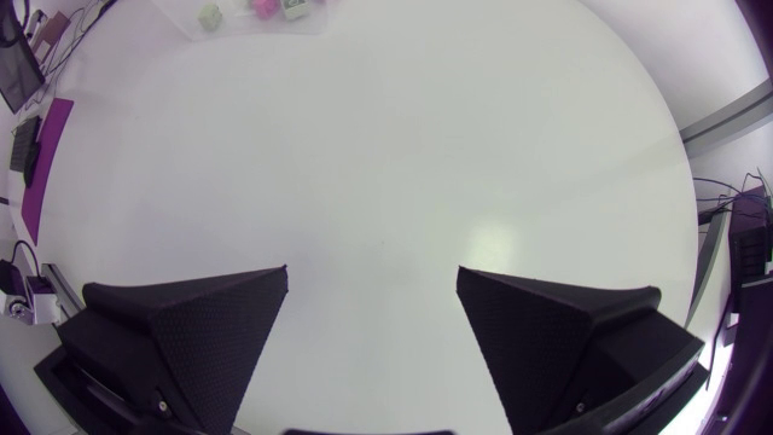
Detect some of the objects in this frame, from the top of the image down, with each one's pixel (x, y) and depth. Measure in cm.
1. clear plastic tray: [239, 16], 25.9 cm
2. pale green cube: [209, 17], 25.3 cm

